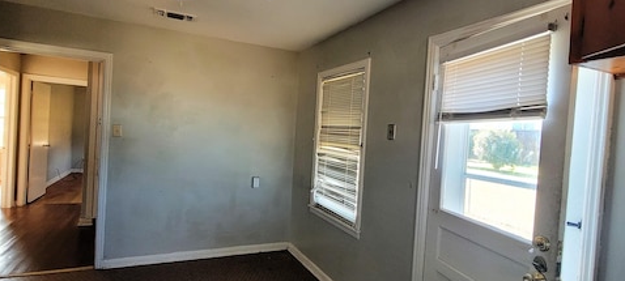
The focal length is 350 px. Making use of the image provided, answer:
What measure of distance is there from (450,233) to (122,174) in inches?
109

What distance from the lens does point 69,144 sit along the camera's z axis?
8.08 meters

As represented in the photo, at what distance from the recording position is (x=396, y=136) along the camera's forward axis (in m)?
2.27

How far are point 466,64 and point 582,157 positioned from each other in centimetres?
70

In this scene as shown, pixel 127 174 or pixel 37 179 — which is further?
pixel 37 179

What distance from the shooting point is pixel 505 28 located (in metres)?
1.57

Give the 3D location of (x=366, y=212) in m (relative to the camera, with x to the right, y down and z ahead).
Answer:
(0.40, 0.53, 2.57)

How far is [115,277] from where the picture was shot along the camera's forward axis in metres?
2.94

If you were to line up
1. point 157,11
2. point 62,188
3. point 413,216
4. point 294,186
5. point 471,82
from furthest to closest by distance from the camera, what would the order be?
1. point 62,188
2. point 294,186
3. point 157,11
4. point 413,216
5. point 471,82

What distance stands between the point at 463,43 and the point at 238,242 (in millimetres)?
2899

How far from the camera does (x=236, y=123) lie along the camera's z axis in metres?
3.58

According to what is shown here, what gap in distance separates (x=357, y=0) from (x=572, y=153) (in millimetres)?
1543

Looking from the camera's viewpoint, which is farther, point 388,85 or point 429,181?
point 388,85

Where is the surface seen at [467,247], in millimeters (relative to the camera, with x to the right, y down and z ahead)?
(762, 530, 1735)

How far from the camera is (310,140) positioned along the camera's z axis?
3.52m

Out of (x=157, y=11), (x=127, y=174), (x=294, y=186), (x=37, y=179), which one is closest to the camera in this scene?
(x=157, y=11)

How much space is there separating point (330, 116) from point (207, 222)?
1658 millimetres

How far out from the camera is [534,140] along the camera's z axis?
1459 mm

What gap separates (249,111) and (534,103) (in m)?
2.71

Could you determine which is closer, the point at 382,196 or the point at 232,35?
the point at 382,196

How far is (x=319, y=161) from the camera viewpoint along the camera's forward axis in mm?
3331

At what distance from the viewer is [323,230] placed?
3194 mm

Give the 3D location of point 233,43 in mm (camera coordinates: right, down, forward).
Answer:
(-804, -976, 3518)
